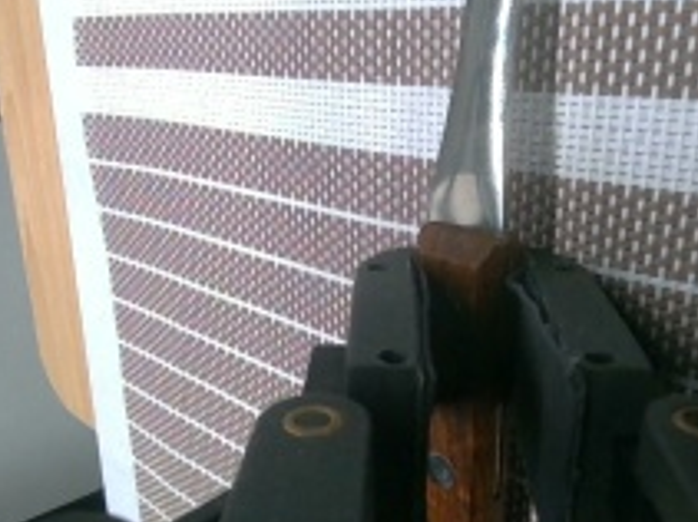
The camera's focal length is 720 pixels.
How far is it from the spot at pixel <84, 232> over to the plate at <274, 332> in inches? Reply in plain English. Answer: I don't see a plate.
Let me know the depth of the spot at pixel <28, 355>. (in inches) Reply in plain English. Answer: Its depth is about 48.2 in.
At which pixel can you see the coarse woven striped placemat, and how far away, in inches? Answer: <256, 123>, 5.6 in
